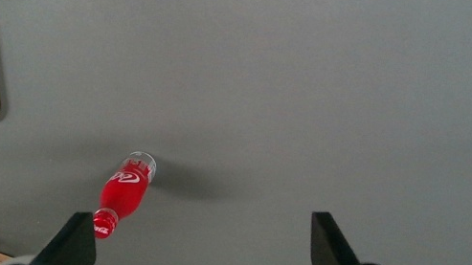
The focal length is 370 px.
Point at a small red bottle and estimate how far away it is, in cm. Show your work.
Pixel: (123, 195)
Edges: (104, 186), (139, 204)
Apparent size = √((139 − 104)² + (204 − 186)²) = 39 px
Physical size ≈ 5.1 cm
Distance from the camera = focal length × physical size ÷ apparent size = 370 × 5.1 ÷ 39 = 48.4 cm
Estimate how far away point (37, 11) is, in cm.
55.5
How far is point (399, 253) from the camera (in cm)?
62.7
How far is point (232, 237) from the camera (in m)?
0.621
